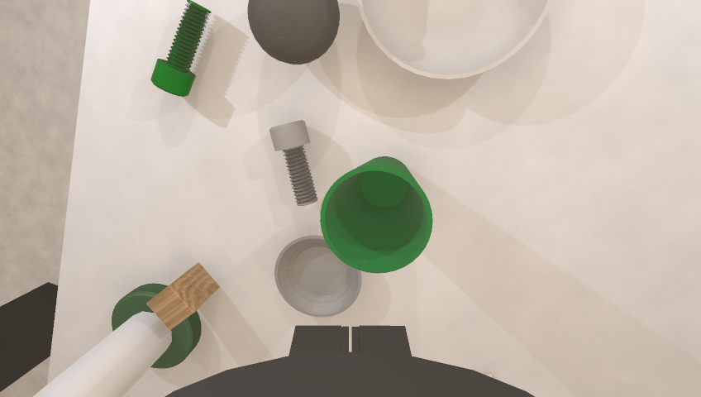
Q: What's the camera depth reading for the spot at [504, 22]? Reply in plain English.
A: Maybe 28.3 centimeters.
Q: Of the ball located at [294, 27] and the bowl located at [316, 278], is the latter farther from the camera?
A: Yes.
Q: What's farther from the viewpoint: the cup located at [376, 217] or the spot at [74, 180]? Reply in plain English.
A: My answer is the spot at [74, 180].
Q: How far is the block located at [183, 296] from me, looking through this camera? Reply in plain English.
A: Around 34.0 centimeters.
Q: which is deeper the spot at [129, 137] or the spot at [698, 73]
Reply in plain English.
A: The farther one is the spot at [129, 137].
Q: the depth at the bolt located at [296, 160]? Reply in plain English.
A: 31.9 centimeters from the camera.
